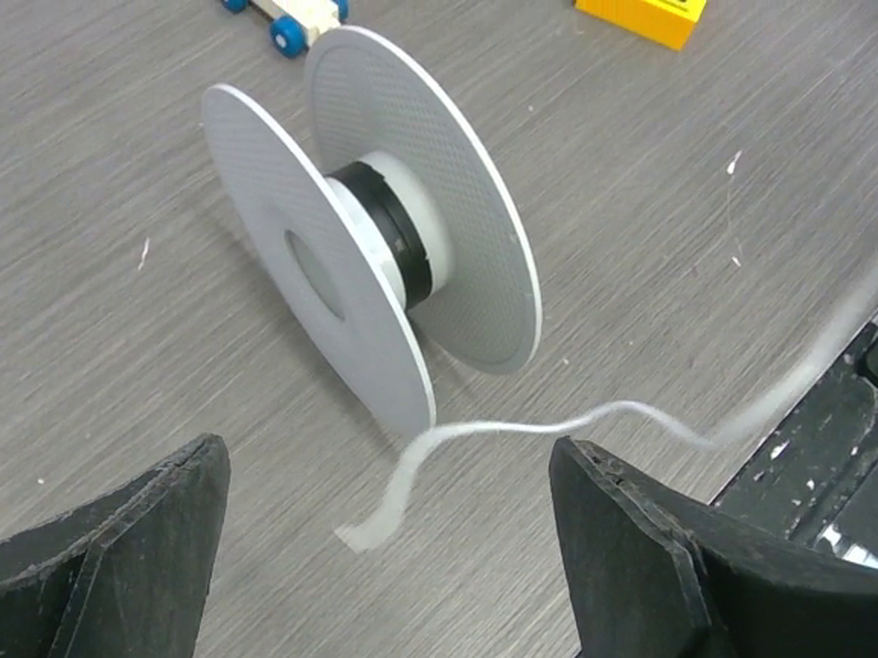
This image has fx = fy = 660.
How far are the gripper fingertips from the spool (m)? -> Around 0.180m
